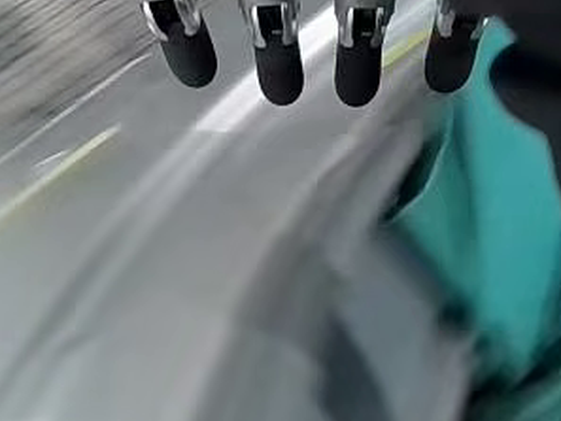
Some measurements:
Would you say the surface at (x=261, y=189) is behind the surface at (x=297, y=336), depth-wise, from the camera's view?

Yes.

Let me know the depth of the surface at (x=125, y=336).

3.5 inches.

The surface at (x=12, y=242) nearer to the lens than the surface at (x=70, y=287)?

No.

